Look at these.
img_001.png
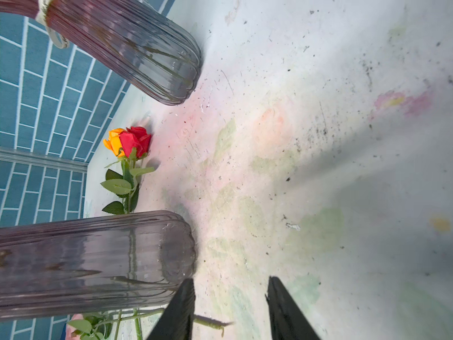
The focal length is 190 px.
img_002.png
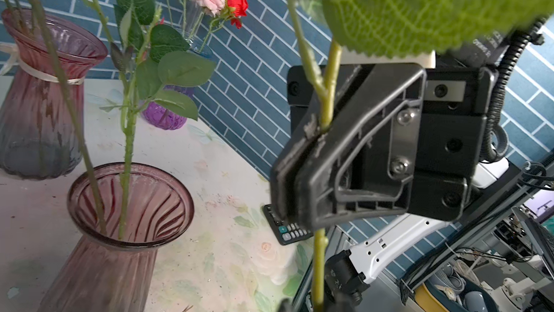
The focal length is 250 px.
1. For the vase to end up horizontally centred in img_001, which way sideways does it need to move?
Right.
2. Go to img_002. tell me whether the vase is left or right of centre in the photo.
Left.
